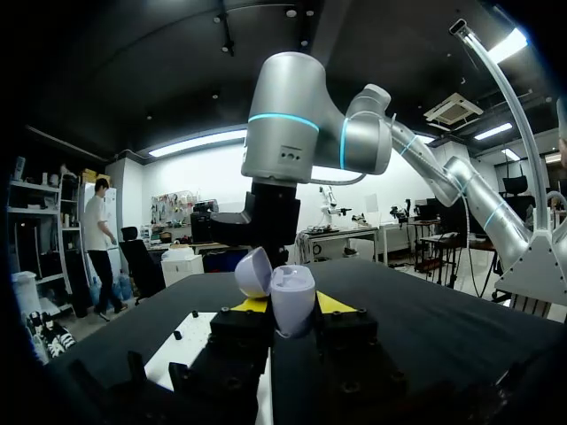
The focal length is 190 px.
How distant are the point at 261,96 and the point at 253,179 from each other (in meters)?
0.107

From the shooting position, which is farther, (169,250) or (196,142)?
(196,142)

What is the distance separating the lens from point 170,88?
191.0 cm

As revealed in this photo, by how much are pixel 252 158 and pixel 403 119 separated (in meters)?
4.110

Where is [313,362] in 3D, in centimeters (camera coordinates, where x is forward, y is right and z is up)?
(17.3, 1.9, -16.2)

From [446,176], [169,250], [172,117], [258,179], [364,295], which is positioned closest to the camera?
[258,179]

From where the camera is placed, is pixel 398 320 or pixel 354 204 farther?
pixel 354 204

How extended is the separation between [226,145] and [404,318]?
365.6 centimetres

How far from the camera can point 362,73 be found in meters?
2.225

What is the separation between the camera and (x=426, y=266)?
224.1cm

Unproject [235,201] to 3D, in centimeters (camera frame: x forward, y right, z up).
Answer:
(308.1, -105.4, 37.4)

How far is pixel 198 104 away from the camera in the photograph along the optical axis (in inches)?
100.01

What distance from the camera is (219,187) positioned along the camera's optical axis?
10.108 ft

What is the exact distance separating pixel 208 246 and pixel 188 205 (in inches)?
42.20

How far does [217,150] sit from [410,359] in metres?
3.728

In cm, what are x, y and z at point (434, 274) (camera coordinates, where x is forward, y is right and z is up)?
(209.0, 199.0, -73.5)

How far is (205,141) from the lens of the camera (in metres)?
2.695

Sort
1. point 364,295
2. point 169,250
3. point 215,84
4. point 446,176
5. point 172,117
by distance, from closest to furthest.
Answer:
point 364,295 → point 446,176 → point 169,250 → point 215,84 → point 172,117

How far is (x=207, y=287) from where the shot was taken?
0.486 meters

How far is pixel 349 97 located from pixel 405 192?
2.185 meters

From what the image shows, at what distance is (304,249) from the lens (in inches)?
101.37

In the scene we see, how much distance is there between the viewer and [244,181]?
3.121 metres

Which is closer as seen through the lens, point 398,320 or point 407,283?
point 398,320
